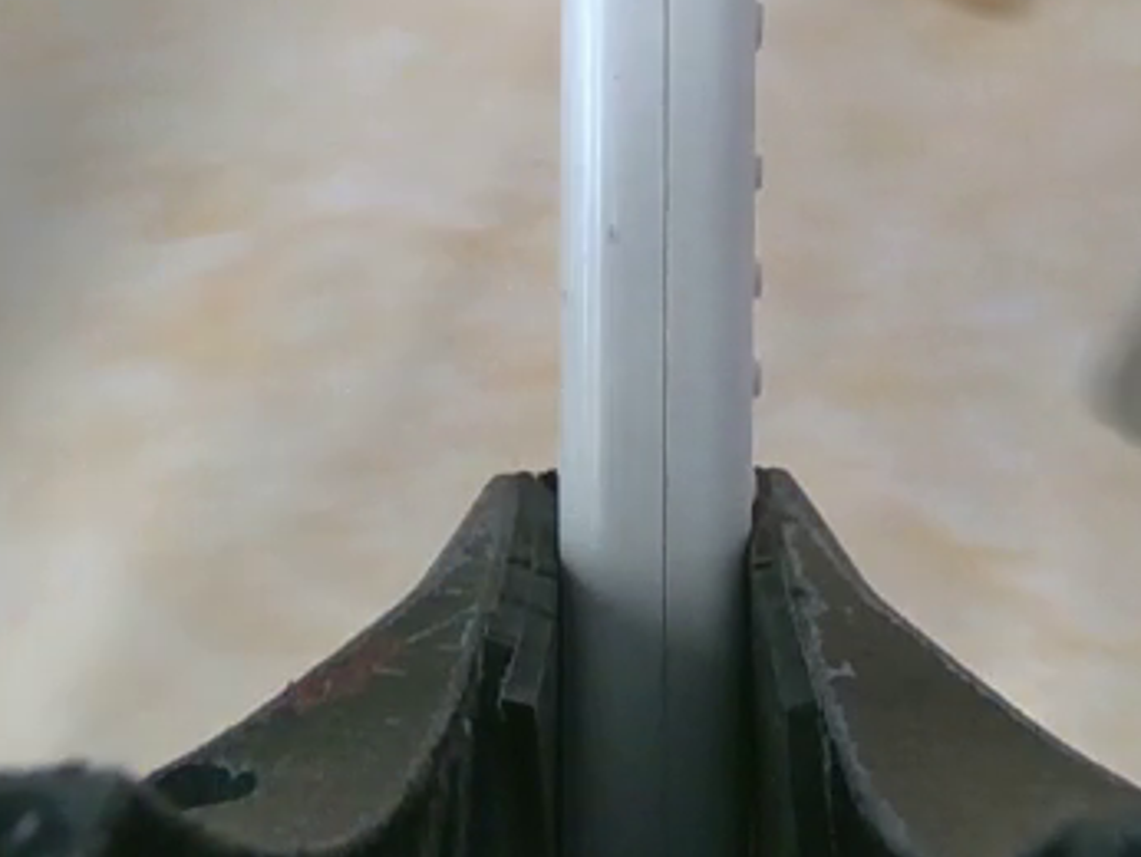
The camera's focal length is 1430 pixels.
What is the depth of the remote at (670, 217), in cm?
11.9
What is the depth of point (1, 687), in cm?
45.1
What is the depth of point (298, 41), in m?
0.467
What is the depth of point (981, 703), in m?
0.086
